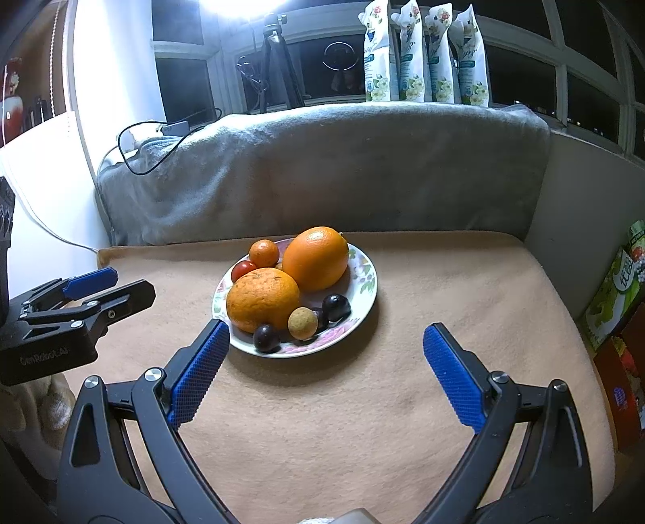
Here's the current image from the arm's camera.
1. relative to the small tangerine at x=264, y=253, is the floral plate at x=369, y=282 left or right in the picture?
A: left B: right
B
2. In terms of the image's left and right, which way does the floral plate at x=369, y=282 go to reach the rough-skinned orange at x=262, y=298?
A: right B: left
B
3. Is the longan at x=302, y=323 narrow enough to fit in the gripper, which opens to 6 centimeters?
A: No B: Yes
B
